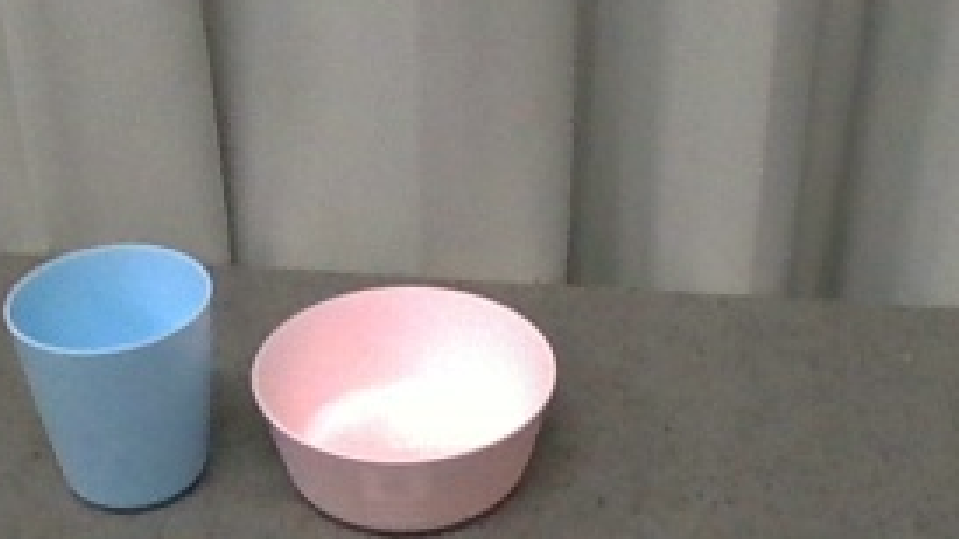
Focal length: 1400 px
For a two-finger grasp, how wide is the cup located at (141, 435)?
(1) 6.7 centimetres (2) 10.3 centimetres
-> 1
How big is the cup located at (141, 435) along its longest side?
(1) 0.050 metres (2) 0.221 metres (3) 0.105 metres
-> 3
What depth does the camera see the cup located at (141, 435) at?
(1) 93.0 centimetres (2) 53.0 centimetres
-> 2
